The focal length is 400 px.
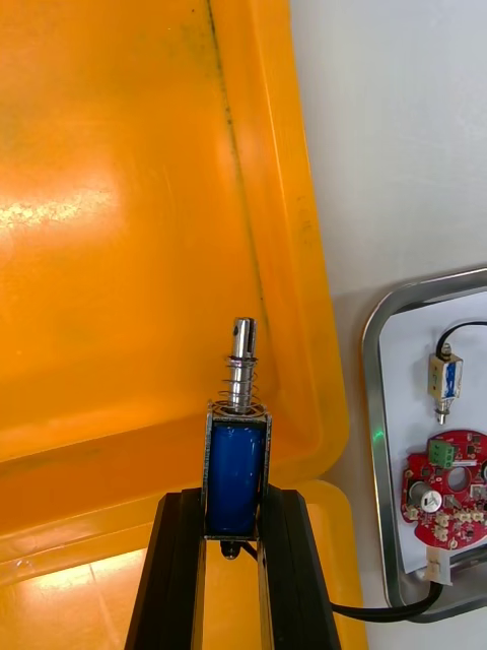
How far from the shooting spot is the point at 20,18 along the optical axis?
0.20 metres

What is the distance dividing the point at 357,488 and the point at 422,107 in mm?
264

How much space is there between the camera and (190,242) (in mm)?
241

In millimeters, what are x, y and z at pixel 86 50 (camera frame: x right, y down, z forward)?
(-79, -142, 212)

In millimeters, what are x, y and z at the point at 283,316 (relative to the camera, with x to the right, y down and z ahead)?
(27, 1, 219)

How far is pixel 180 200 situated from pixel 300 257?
0.296 feet

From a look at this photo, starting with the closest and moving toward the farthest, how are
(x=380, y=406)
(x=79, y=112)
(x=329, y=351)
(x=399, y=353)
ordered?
1. (x=329, y=351)
2. (x=79, y=112)
3. (x=380, y=406)
4. (x=399, y=353)

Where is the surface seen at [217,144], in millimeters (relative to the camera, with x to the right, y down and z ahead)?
(-9, -99, 232)

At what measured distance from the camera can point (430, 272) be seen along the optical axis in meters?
0.27

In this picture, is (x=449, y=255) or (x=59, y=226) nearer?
(x=59, y=226)

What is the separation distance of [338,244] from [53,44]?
0.20 meters

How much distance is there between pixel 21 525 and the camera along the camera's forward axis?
196mm

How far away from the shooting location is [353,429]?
28.4cm

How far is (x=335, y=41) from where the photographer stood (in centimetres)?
23.1

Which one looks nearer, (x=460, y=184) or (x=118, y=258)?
(x=118, y=258)

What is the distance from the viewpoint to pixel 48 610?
276mm

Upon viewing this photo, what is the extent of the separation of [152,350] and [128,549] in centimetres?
10.9

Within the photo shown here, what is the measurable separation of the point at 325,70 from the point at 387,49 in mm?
41

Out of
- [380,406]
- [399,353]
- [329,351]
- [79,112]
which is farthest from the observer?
[399,353]

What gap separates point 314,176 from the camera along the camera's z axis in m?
0.24

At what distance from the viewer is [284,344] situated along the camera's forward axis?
23.4 centimetres

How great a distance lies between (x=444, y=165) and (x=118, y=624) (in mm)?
392

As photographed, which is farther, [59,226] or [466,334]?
[466,334]
